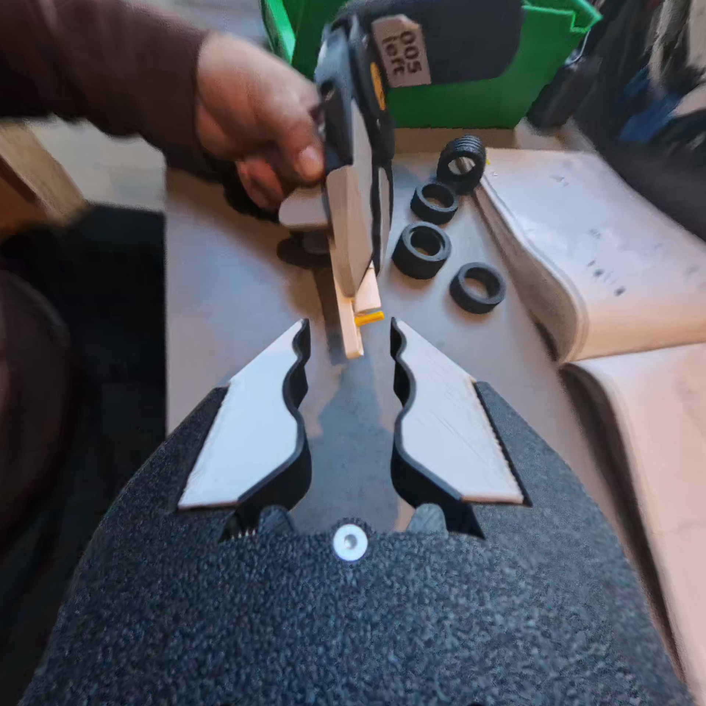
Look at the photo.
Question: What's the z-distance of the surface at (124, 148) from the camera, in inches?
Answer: 46.0 in or so.

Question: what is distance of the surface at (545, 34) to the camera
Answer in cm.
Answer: 27.6 cm.

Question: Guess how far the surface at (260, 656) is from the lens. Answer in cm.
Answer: 4.0 cm.

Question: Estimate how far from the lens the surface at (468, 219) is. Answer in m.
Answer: Estimated at 0.288 m.

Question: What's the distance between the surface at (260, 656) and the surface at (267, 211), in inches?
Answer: Approximately 10.5 in.

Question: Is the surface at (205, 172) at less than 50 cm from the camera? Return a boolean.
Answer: true

